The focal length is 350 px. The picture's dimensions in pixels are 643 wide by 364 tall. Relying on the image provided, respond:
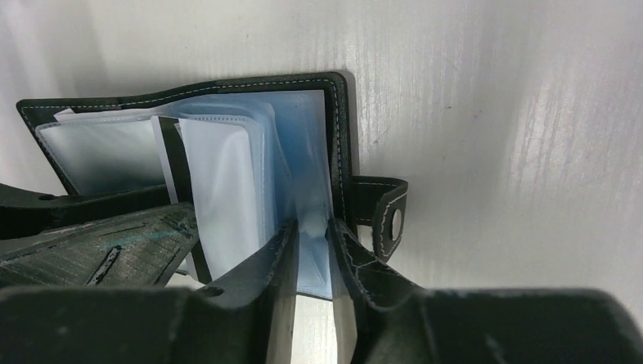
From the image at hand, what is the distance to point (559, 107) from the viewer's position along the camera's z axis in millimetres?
107

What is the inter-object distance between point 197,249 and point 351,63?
0.105 metres

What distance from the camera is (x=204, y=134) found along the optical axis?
0.131 metres

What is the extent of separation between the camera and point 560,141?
4.35 inches

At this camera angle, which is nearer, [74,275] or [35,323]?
[35,323]

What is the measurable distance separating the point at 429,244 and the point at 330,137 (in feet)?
0.189

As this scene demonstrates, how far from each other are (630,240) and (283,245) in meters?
0.110

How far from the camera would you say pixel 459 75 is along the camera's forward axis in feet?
0.378

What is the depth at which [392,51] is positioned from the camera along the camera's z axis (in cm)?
12.0

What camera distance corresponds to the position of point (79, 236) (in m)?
0.128

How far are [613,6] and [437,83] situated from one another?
0.157 ft

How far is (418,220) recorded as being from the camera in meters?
0.138

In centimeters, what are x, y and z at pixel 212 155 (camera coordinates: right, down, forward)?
(-4.2, -1.0, 13.4)

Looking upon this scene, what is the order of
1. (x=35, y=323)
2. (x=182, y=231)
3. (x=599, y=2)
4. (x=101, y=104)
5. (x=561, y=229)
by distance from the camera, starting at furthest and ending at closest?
1. (x=101, y=104)
2. (x=182, y=231)
3. (x=561, y=229)
4. (x=599, y=2)
5. (x=35, y=323)

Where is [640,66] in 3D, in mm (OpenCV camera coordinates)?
(87, -31, 97)

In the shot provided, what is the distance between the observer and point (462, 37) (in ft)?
0.364

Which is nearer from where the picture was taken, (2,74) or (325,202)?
(325,202)

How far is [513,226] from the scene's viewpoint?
125 millimetres

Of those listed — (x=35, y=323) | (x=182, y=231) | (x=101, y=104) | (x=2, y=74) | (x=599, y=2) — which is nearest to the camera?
(x=35, y=323)

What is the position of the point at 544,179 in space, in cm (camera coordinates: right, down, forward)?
(7.3, -0.1, 11.6)

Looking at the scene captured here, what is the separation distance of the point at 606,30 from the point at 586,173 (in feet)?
0.135

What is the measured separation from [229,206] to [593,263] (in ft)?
0.431
